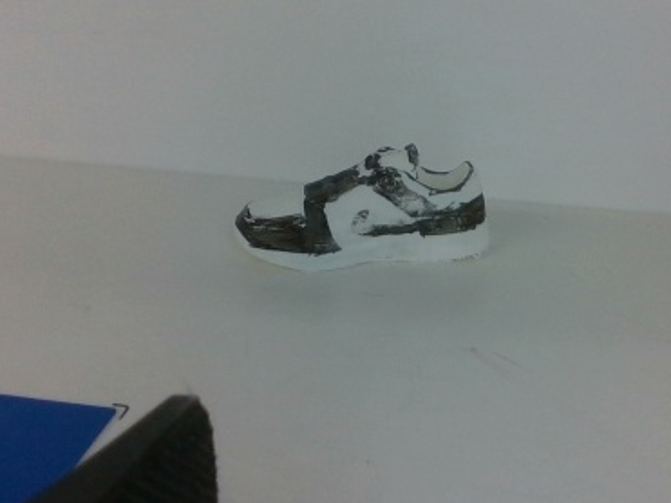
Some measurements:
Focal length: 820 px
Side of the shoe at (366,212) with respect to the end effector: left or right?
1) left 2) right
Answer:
1
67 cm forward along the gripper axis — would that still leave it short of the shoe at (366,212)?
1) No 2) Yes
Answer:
1
